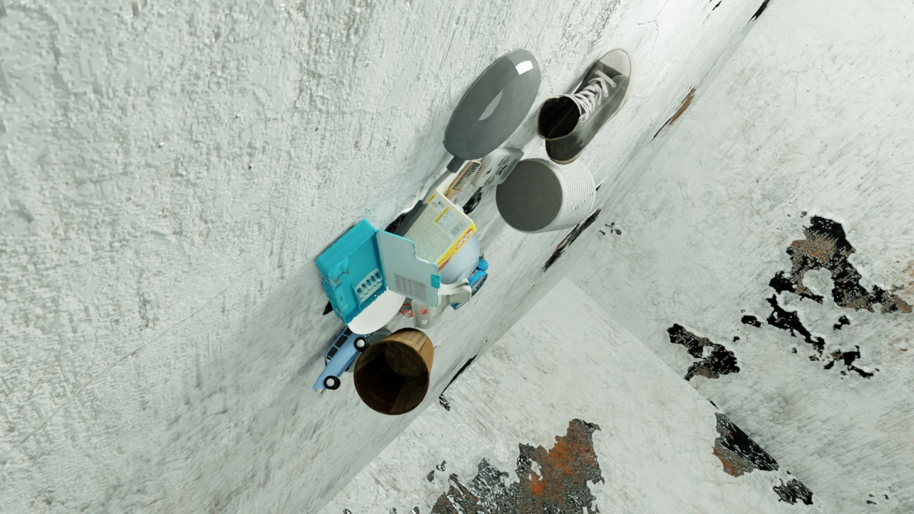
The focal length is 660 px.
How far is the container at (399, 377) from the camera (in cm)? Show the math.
Edge pixels: (397, 330), (397, 415)
True size ≈ 15.6 cm
Size in the image = 415 − 330 = 85 px
Depth = focal length × true size / size in the image = 660 × 15.6 / 85 = 121.1 cm
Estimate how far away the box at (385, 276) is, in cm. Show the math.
Edge pixels: (332, 309), (438, 267)
True size ≈ 16.5 cm
Size in the image = √((438 − 332)² + (309 − 267)²) = 114 px
Depth = focal length × true size / size in the image = 660 × 16.5 / 114 = 95.5 cm
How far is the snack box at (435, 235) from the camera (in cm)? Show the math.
Edge pixels: (458, 205), (421, 258)
True size ≈ 10.3 cm
Size in the image = √((458 − 421)² + (258 − 205)²) = 65 px
Depth = focal length × true size / size in the image = 660 × 10.3 / 65 = 104.6 cm
